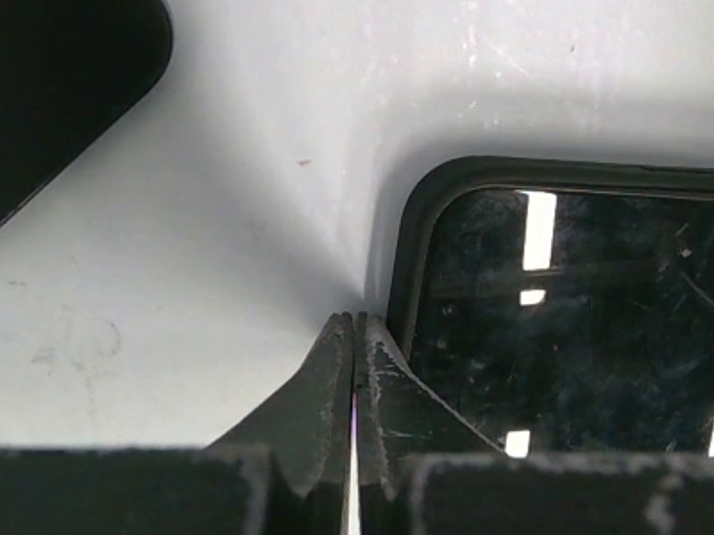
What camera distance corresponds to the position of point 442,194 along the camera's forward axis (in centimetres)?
13.6

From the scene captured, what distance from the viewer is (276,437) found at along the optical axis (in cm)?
8.5

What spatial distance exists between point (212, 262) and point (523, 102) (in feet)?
0.23

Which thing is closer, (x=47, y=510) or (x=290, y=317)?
(x=47, y=510)

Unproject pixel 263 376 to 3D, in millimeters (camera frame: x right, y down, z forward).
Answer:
(-20, 23, 153)

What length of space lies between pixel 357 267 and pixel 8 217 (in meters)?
0.07

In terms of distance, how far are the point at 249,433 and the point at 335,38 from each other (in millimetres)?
73

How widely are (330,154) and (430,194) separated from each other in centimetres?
2.1

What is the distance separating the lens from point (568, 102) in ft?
0.45

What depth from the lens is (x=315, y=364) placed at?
11.5 cm

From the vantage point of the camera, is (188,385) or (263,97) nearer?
(263,97)

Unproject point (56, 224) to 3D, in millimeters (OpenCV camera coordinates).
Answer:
(-56, -8, 131)

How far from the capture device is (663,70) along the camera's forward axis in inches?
5.41

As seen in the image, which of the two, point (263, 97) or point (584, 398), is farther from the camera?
point (584, 398)

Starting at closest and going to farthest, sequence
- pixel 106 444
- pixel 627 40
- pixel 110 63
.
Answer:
pixel 110 63
pixel 627 40
pixel 106 444

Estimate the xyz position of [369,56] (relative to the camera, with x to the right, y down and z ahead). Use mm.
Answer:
(2, -39, 127)

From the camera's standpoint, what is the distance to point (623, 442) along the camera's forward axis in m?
0.17

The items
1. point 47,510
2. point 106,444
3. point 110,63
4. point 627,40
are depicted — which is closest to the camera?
point 47,510

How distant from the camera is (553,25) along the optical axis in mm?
130

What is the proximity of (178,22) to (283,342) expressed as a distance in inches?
2.67

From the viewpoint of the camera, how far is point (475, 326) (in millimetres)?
148

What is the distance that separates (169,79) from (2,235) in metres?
0.04

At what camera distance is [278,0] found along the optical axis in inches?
4.72
